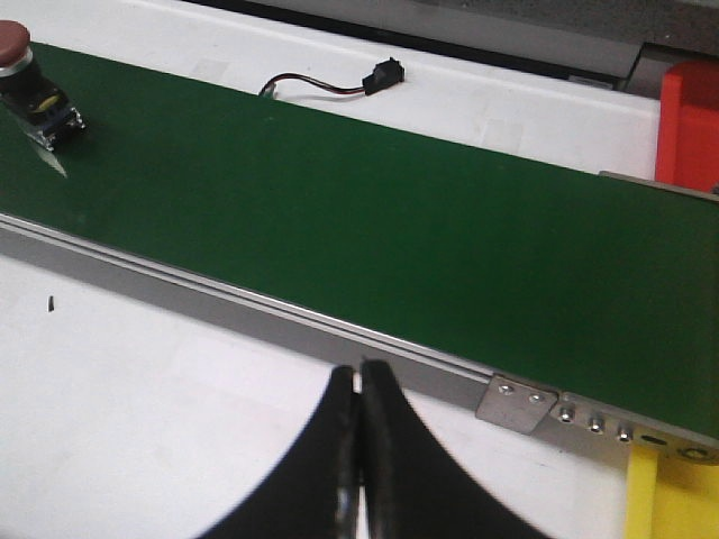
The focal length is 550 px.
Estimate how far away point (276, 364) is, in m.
0.364
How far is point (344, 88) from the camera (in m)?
0.507
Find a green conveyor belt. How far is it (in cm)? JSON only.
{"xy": [567, 280], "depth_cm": 31.3}
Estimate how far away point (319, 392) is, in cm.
35.3
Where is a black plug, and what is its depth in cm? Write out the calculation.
Location: (388, 73)
Edges: (363, 86), (401, 67)
Span in the image = √((401 - 363)² + (86 - 67)²) = 42 px
Actual span ≈ 3.9 cm
Depth = focal length · actual span / span in the image = 550 · 3.9 / 42 = 51.1 cm
